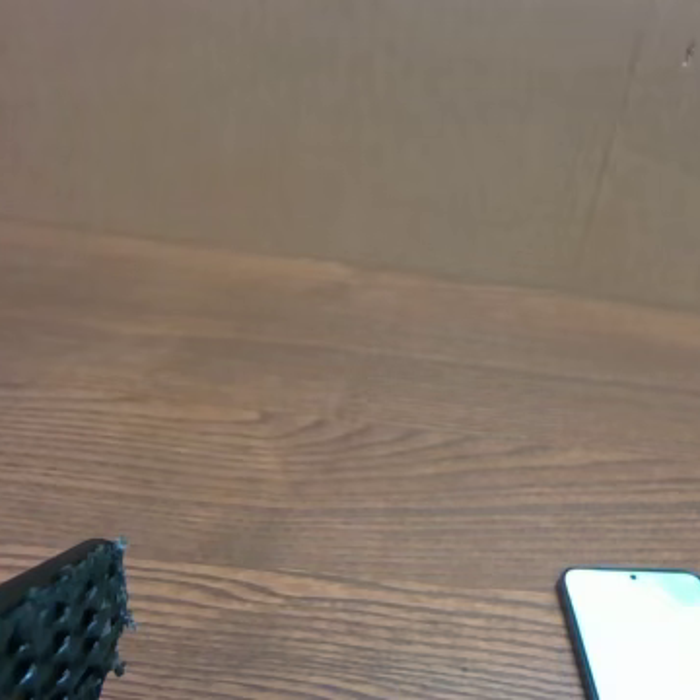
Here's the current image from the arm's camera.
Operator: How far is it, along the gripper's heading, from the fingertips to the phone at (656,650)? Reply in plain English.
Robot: In the gripper's forward direction, the gap from the tips to the phone at (656,650) measures 4.8 in.
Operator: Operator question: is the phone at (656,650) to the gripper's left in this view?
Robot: No.
